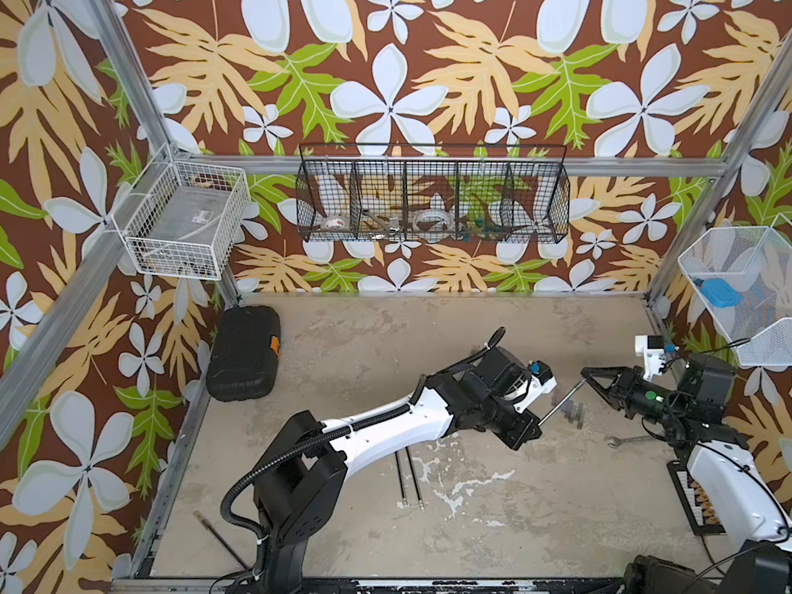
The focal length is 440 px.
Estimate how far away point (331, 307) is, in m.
1.213
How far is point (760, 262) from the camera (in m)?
0.875
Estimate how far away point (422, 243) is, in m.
1.141
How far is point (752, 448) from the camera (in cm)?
89.2
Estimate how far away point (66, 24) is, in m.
0.684
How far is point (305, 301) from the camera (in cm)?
124.3
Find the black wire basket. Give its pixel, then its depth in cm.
(498, 194), 99.2 cm
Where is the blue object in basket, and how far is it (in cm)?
(722, 294), 86.9 cm
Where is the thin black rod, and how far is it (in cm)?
(198, 514), 86.1 cm
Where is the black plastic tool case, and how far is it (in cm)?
(244, 357), 101.6 cm
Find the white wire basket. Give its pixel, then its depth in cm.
(188, 220), 86.9 cm
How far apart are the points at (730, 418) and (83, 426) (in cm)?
126.0
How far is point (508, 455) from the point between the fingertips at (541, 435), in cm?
15.5
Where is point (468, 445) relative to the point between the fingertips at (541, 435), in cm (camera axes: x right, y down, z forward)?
-11.9, 5.5, 14.9
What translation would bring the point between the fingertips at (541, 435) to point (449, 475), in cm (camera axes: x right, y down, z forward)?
-16.2, 10.5, 10.3
